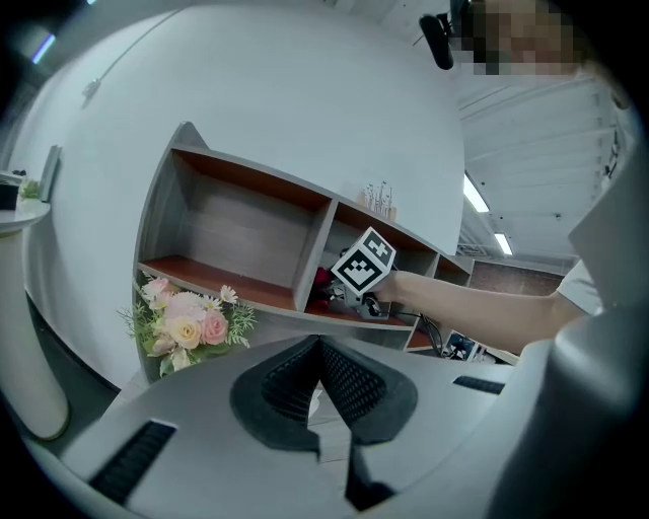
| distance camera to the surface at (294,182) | 22.9 centimeters |
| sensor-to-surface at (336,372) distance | 8.3 centimeters |
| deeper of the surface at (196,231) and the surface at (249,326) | the surface at (196,231) |
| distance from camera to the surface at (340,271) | 23.8 centimeters |
